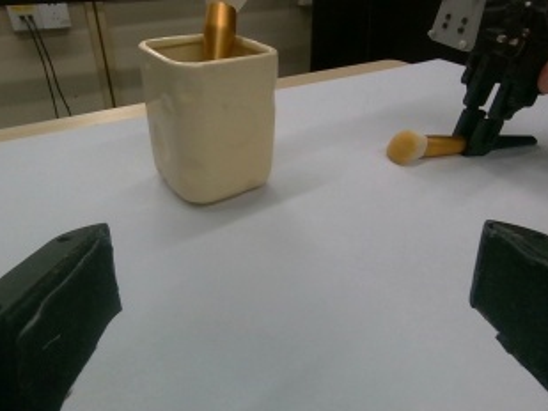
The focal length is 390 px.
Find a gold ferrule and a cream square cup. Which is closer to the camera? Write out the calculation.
Gold ferrule: pixel (220, 31), depth ≈ 28.5 cm
Cream square cup: pixel (210, 96), depth ≈ 24.6 cm
Compare the depths: 24.6 < 28.5
Closer to the camera: cream square cup
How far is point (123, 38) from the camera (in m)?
1.399
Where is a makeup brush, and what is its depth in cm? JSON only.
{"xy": [410, 146], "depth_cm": 34.7}
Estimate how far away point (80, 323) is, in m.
0.078
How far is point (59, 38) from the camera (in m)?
1.265
